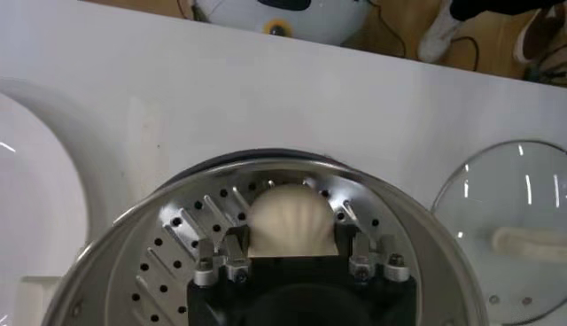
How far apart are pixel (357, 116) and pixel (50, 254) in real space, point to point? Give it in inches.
Approx. 17.1 inches
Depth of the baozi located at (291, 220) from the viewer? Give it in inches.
Approx. 9.2 inches
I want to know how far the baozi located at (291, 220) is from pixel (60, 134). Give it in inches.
Approx. 12.7 inches
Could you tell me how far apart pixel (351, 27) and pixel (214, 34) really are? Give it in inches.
Approx. 25.7 inches
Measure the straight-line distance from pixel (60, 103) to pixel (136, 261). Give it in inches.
Approx. 9.8 inches
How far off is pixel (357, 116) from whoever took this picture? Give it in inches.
Approx. 15.8 inches
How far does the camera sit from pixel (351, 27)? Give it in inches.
Approx. 35.1 inches
